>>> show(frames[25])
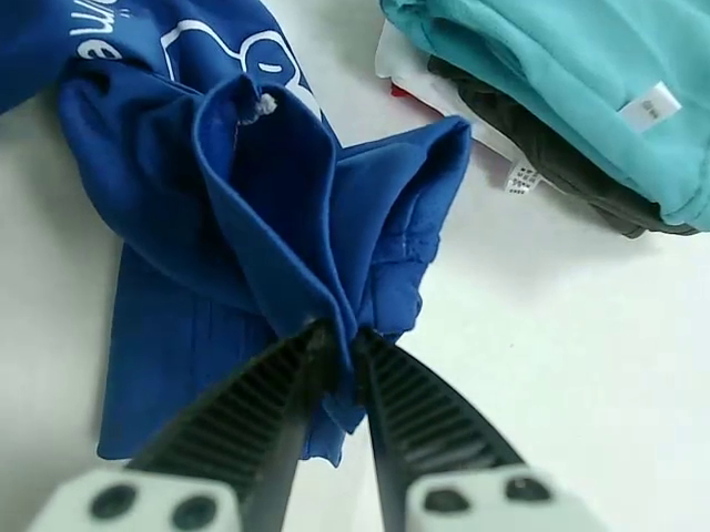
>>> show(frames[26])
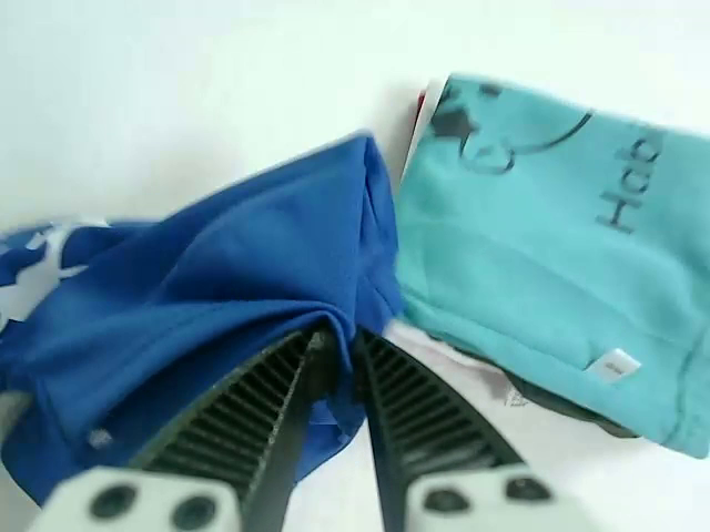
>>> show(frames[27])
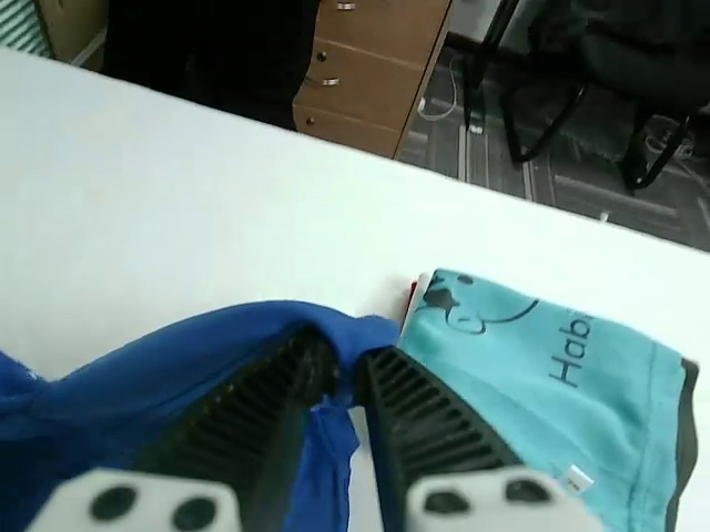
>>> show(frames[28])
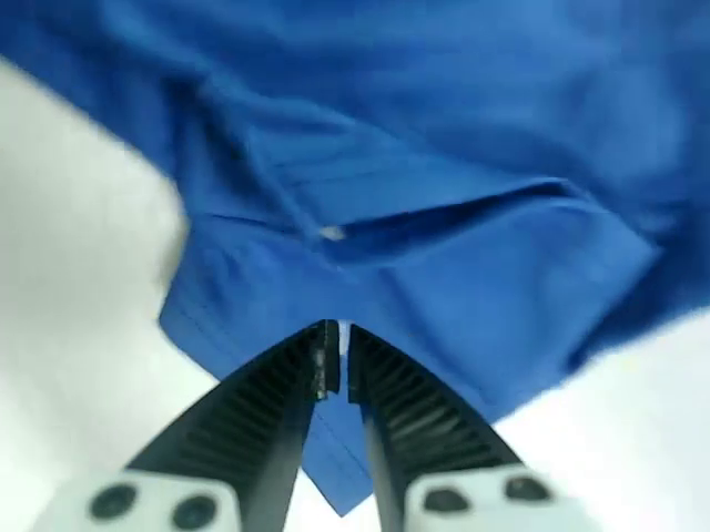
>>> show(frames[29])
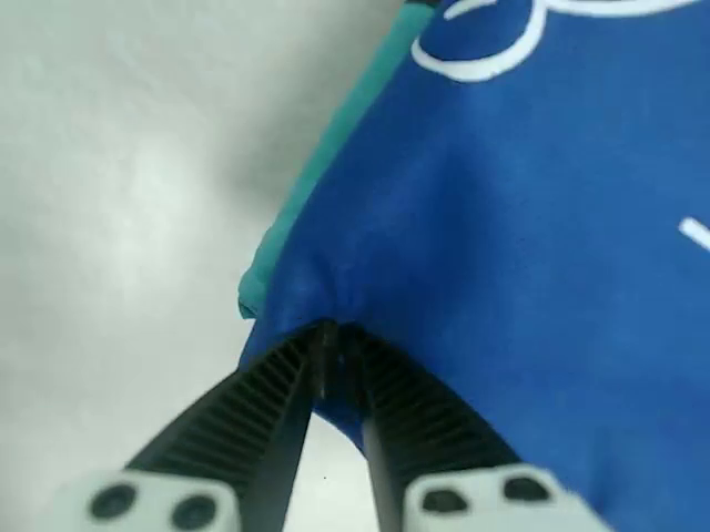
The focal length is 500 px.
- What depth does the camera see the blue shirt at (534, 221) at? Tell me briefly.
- Around 148 mm.
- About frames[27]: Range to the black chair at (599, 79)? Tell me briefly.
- Maybe 1462 mm.
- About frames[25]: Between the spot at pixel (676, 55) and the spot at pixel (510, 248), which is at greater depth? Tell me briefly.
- The spot at pixel (510, 248) is further.
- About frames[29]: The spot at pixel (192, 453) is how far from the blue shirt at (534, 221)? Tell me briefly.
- Approximately 110 mm.
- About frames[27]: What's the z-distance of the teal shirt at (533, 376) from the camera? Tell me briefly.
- It's about 298 mm away.
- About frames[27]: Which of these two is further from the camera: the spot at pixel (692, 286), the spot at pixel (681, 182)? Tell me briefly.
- the spot at pixel (681, 182)
